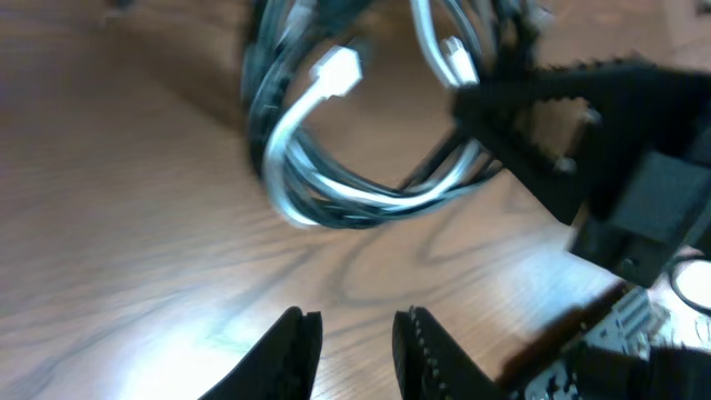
Query: Need depth of the spot at 123,347 from the camera. Use meters. Digits only.
Result: 0.225
Query: Give me the depth of the spot at 50,145. Use meters. Digits only.
Result: 0.216
Query: Measured from the camera, is the spot at 109,240 farther than the spot at 401,257?
Result: No.
Query: distance from camera to the spot at 159,266? Use meters. Digits only.
Result: 0.239
